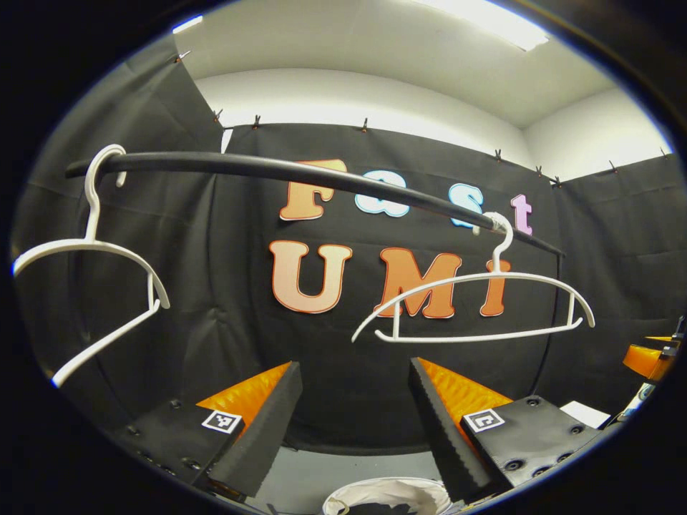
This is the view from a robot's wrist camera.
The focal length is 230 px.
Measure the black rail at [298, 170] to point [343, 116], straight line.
Just about 1300 mm.

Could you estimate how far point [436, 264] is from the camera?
Point [436, 264] sits about 952 mm away.

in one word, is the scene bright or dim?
bright

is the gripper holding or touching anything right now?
no, its jaws are open and empty.

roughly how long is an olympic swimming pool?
an olympic swimming pool is 50 metres long.

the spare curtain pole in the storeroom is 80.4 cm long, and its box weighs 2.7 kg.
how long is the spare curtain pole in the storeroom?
80.4 cm

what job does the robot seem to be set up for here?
handling clothes hangers

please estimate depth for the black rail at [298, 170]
Maybe 169 mm.

